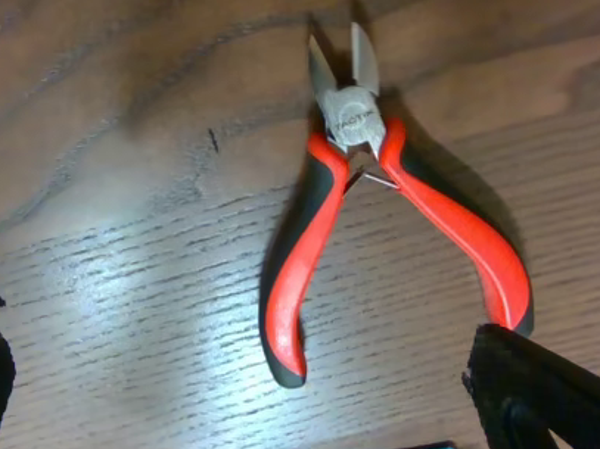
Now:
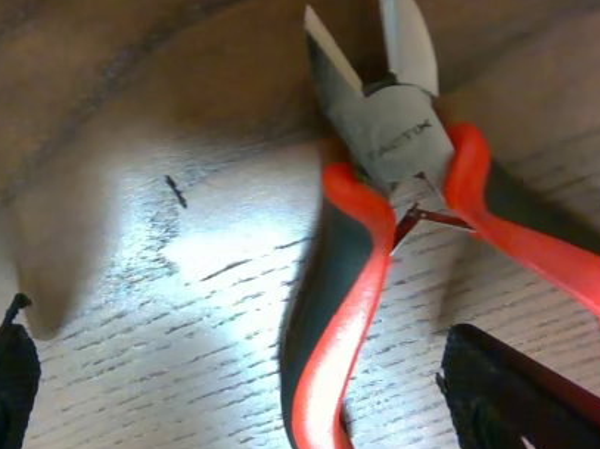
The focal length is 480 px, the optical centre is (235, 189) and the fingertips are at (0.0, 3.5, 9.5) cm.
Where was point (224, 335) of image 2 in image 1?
[226, 252]
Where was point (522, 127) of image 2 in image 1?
[430, 128]
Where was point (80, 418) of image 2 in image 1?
[109, 310]
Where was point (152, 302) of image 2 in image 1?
[181, 220]
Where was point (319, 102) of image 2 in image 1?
[311, 92]
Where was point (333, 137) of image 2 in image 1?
[317, 116]
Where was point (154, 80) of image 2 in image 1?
[214, 67]
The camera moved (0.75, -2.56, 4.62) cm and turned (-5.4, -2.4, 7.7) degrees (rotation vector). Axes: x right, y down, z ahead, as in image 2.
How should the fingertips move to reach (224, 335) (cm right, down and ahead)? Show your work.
Same point in image 1: (226, 252)
Lens distortion: small
Corrected for the turn = (226, 252) rotated by (5.4, 2.4, -7.7) degrees = (251, 206)
Shift in y = 206 - 335 = -129 px
Pixels from centre = 206 - 189 = 17 px
Depth = (focal length * move down - pixels from centre * move ahead) / shift = (480 * (-2.56) - 17 * 4.62) / (-129) = (-1228.8 - 78.54) / (-129) = -1307.34 / (-129) = 10.1 cm
Right of the camera = (x - centre x) * depth / focal length = (224 - 235) * 10.1 / 480 = -0.2 cm
Down from the camera = (y - centre y) * depth / focal length = (335 - 189) * 10.1 / 480 = 3.1 cm
Offset = (right, down, depth) - fingertips = (-0.2, 3.1, 10.1) - (0.0, 3.5, 9.5) = (-0.2, -0.4, 0.6) cm
Between the fingers? maybe
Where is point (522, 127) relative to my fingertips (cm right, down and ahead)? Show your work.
Same point in image 1: (430, 128)
Lens distortion: small
Corrected for the turn = (430, 128) rotated by (5.4, 2.4, -7.7) degrees = (444, 52)
Shift in x = 444 - 522 = -78 px
Pixels from centre = 444 - 235 = 209 px
Depth = (focal length * move right - pixels from centre * move ahead) / shift = (480 * 0.75 - 209 * 4.62) / (-78) = (360 - 965.58) / (-78) = -605.58 / (-78) = 7.8 cm
Right of the camera = (x - centre x) * depth / focal length = (522 - 235) * 7.8 / 480 = 4.7 cm
Down from the camera = (y - centre y) * depth / focal length = (127 - 189) * 7.8 / 480 = -1.0 cm
Offset = (right, down, depth) - fingertips = (4.7, -1.0, 7.8) - (0.0, 3.5, 9.5) = (4.7, -4.5, -1.7) cm
Between the fingers? no
